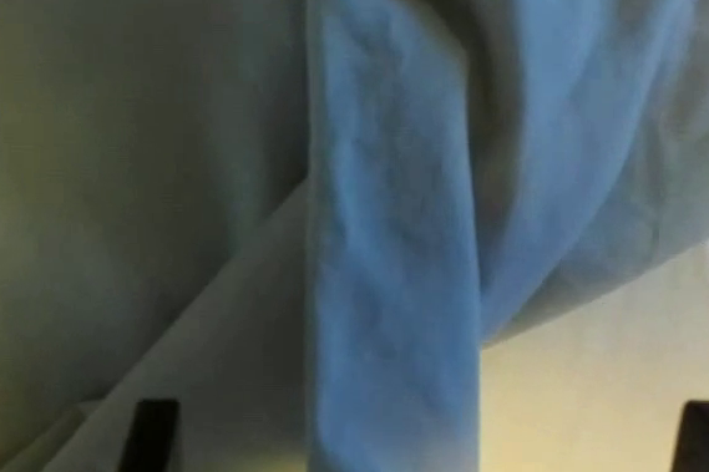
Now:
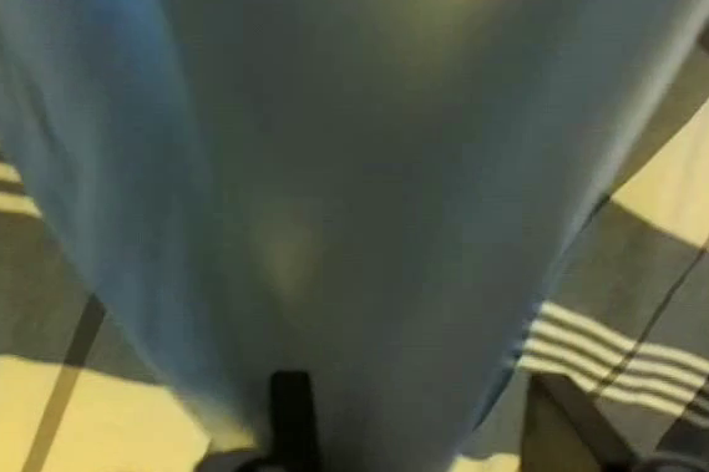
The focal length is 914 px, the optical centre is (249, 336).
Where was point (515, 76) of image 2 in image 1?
out of view
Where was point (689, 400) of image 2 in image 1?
out of view
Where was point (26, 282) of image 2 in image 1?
out of view
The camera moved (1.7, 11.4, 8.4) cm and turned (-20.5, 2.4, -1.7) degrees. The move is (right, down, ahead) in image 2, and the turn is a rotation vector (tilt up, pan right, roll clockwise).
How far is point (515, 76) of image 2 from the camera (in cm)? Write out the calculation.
In image 1: out of view, so can't triangulate
Depth by eye ≈ 19.8 cm
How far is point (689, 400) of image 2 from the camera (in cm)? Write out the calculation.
In image 1: out of view, so can't triangulate
Depth by eye ≈ 55.8 cm
